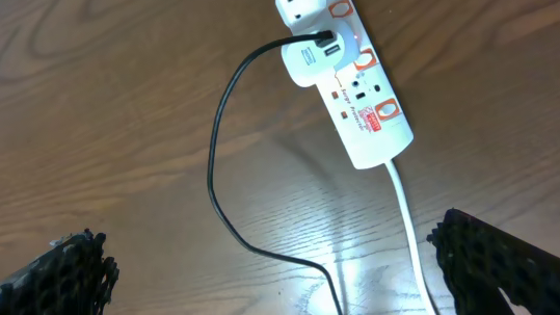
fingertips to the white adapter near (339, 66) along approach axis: 231 millimeters
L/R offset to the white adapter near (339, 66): right: 74 millimeters
